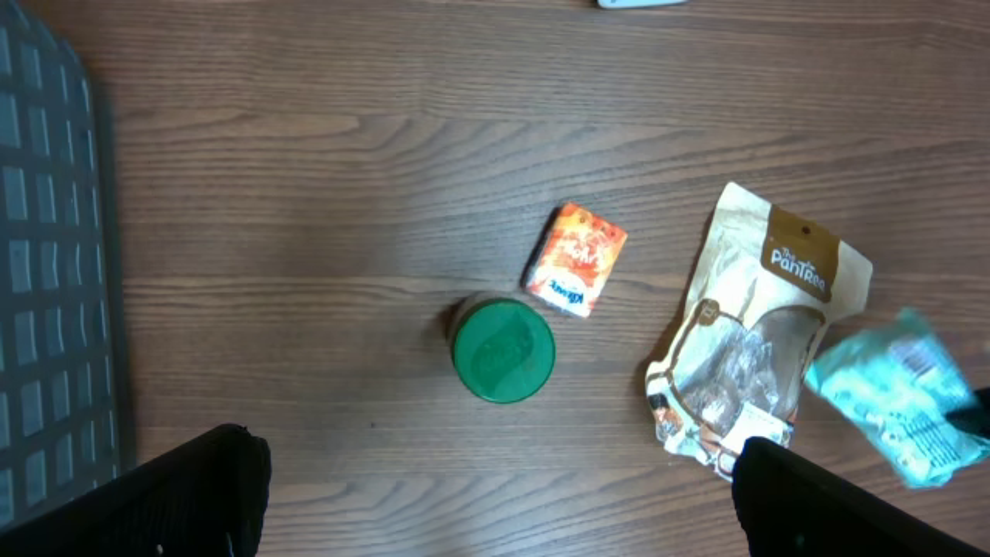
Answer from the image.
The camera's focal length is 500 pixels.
How far must the jaws travel forward to reach the level of the teal packet? Say it as you would aloud.
=> Nineteen centimetres
Is the teal packet sitting left or right of the fingertips?
=> Right
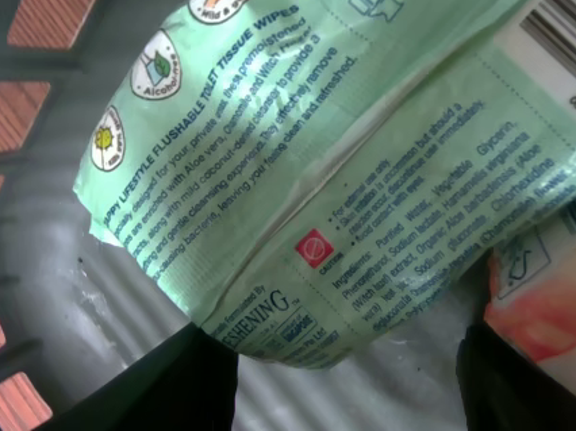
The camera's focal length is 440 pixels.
Is the white-and-green package sitting left or right of the fingertips?
=> Right
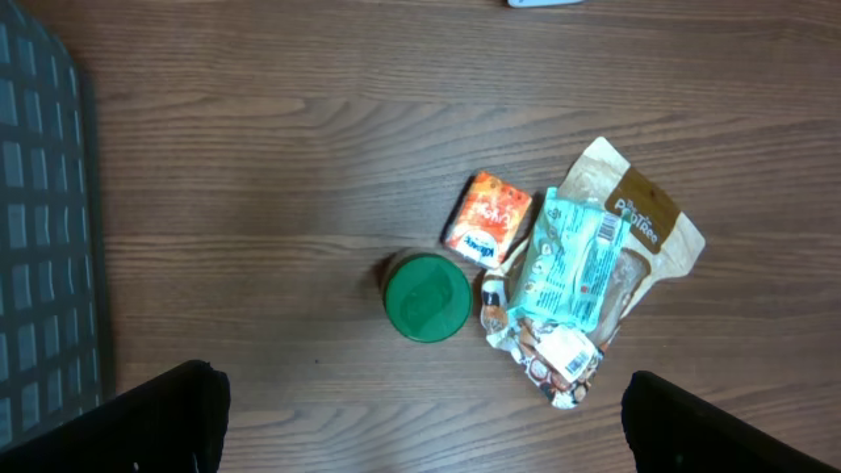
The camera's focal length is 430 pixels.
Is the teal packet sitting left or right of the fingertips?
=> Right
